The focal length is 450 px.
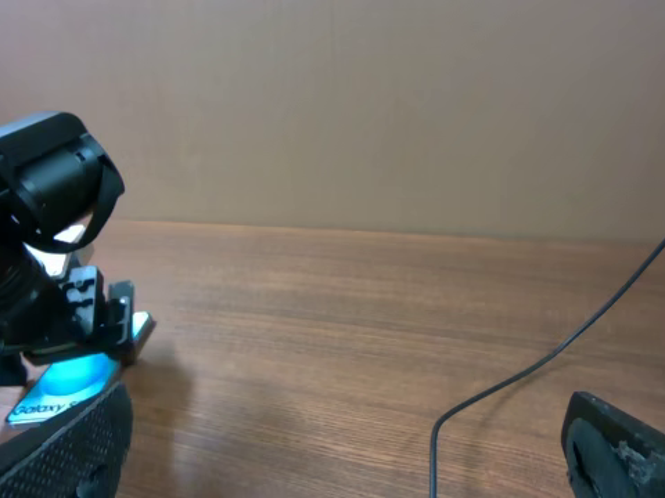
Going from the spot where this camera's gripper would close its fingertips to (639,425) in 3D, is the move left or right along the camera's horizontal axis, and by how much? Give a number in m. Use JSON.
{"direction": "right", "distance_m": 0.049}

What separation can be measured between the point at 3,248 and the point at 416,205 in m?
0.469

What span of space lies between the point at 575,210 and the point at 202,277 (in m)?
0.474

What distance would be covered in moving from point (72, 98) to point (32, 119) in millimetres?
513

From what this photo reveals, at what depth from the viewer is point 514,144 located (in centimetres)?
54.2

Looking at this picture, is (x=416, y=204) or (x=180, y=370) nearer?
(x=180, y=370)

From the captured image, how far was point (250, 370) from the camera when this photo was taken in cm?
39.4

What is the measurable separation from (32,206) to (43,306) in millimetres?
78

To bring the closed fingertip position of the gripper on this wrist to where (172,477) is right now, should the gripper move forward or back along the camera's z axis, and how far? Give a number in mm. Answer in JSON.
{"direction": "forward", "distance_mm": 207}

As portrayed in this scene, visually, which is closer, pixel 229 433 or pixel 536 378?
pixel 229 433

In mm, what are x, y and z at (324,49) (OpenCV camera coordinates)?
(-9, -250, 560)

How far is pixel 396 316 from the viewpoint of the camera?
45.0 centimetres

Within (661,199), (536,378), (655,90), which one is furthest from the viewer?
(661,199)

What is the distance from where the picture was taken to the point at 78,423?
7.8 cm

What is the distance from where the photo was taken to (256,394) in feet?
1.203

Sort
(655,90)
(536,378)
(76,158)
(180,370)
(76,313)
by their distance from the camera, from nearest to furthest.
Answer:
1. (76,158)
2. (76,313)
3. (536,378)
4. (180,370)
5. (655,90)

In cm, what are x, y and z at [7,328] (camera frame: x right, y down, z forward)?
(-20.9, 5.1, 29.4)

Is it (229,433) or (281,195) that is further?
(281,195)

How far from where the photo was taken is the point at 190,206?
0.736 m

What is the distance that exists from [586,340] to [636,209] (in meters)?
0.242

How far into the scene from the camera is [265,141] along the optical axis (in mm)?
642

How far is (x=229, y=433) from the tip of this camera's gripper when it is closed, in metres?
0.269

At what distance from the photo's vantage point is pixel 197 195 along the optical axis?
0.722 m

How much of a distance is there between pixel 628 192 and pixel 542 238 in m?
0.111

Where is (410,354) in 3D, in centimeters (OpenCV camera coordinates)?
(6.9, 9.3, 39.4)

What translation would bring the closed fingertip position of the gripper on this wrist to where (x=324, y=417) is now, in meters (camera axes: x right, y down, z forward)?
(-0.008, 0.092, 0.243)

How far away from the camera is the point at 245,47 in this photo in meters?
0.590
